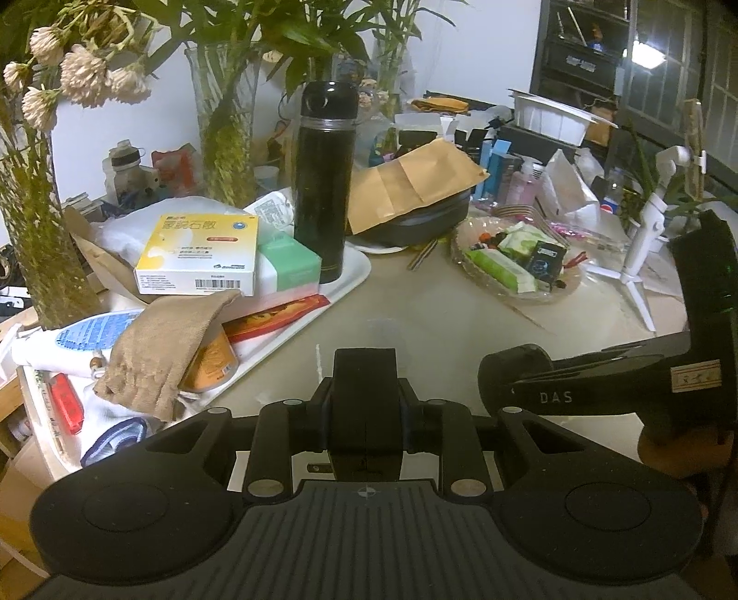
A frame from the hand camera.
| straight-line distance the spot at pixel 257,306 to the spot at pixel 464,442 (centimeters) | 29.7 |
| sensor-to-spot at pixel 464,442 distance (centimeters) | 7.8 |
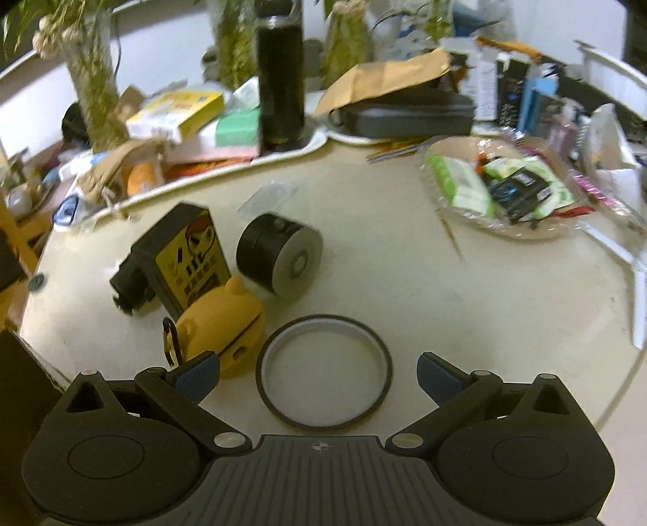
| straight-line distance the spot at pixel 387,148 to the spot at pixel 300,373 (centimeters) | 35.9 |
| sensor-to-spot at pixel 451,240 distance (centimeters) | 28.8 |
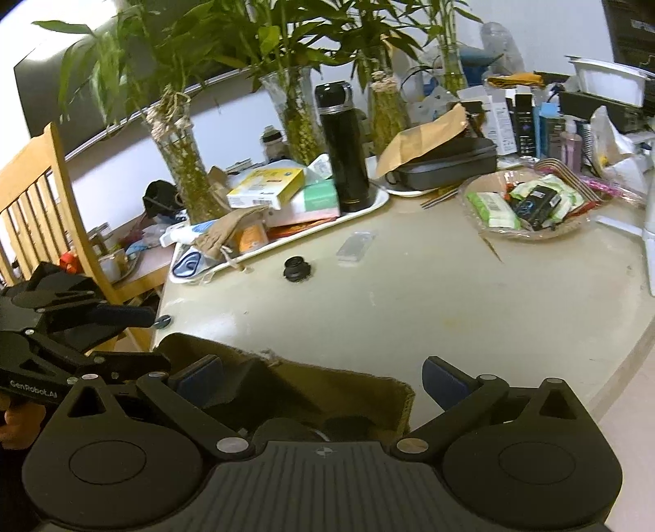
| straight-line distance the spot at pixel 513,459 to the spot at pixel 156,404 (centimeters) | 8.2 |
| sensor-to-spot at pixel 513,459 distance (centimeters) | 4.4 |
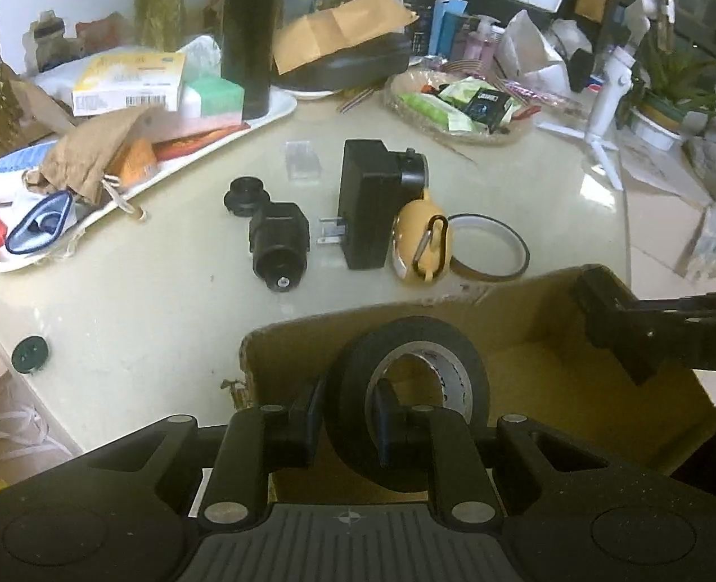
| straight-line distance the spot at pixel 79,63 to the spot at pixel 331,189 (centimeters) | 37.0 |
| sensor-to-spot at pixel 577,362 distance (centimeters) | 26.3 |
